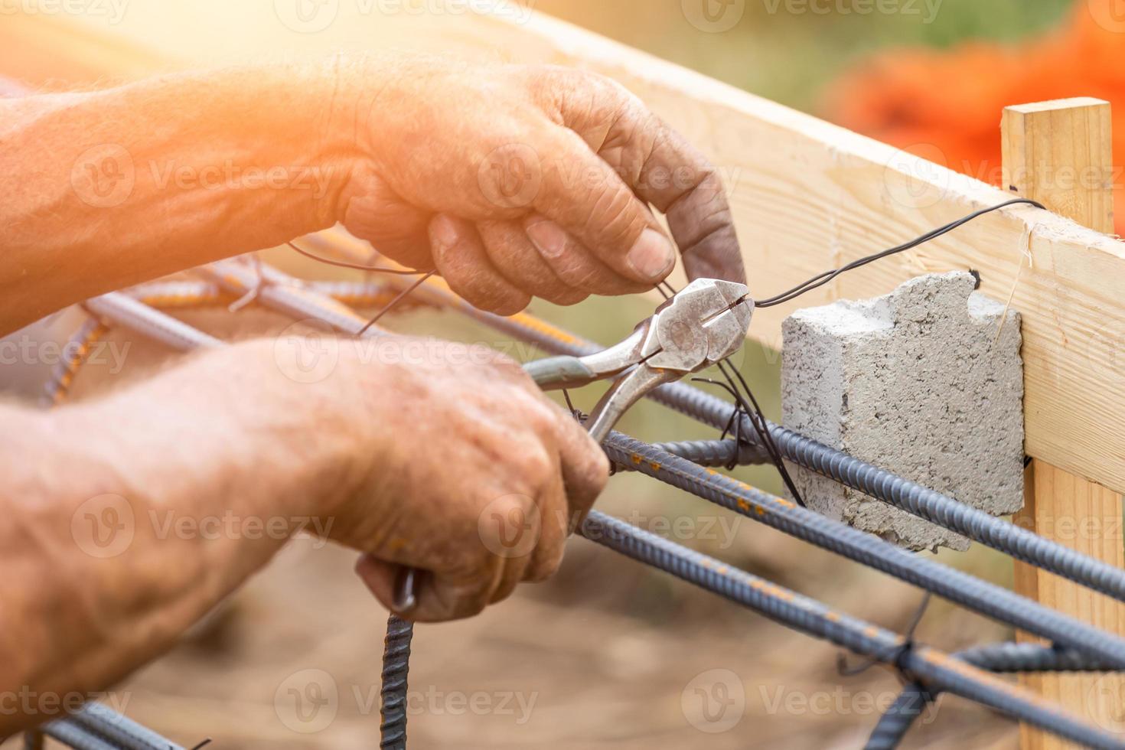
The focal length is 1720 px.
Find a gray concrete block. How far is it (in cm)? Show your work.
Pixel: (910, 399)
Opposite edges: (840, 302), (993, 514)
Apparent size = sqrt((993 - 840)**2 + (514 - 302)**2) = 261 px
Actual size ~ 11.0 cm
Distance from the camera = focal length * actual size / apparent size = 1720 * 11.0 / 261 = 72.5 cm
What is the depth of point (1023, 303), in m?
0.723
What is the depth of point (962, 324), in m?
0.722
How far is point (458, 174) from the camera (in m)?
0.718
